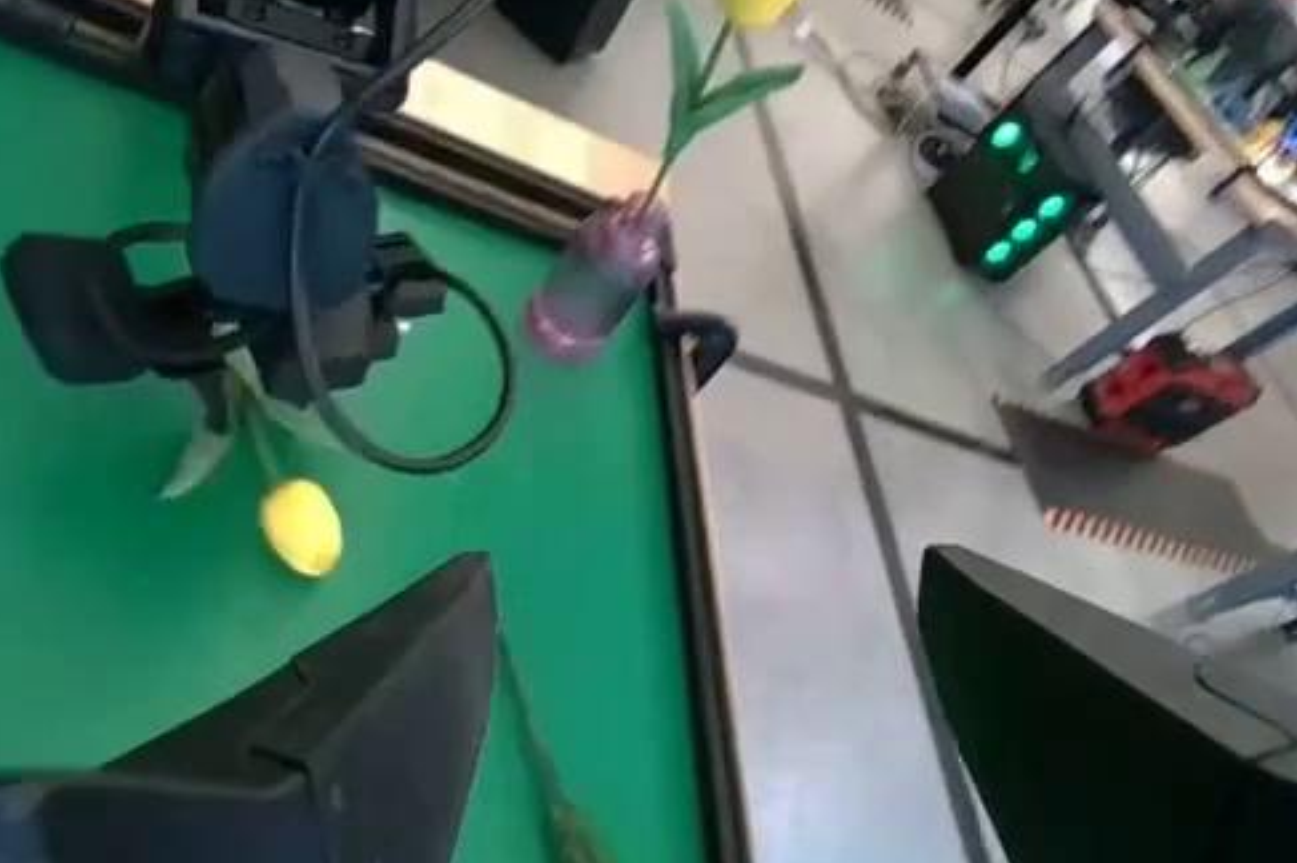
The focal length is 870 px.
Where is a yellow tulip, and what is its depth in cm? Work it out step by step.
Pixel: (302, 520)
Edge pixels: (280, 483), (324, 571)
Apparent size = sqrt((324 - 280)^2 + (571 - 483)^2) = 98 px
Physical size ≈ 5.0 cm
Distance from the camera = focal length * physical size / apparent size = 870 * 5.0 / 98 = 44.4 cm
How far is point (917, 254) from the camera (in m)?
3.116
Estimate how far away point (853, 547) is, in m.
2.034
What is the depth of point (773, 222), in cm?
271.0
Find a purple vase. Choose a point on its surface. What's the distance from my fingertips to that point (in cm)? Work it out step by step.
Where the fingertips would meet: at (697, 592), depth ≈ 10.9 cm
Purple vase: at (592, 291), depth ≈ 58.8 cm
Ahead = object depth - fingertip depth = 58.8 - 10.9 = 47.9 cm
Right of the fingertips ≈ -2.4 cm
Down from the fingertips ≈ -12.3 cm
Straight-line distance = sqrt(ahead^2 + right^2 + down^2) = sqrt(47.9^2 + (-2.4)^2 + (-12.3)^2) = 49.5 cm
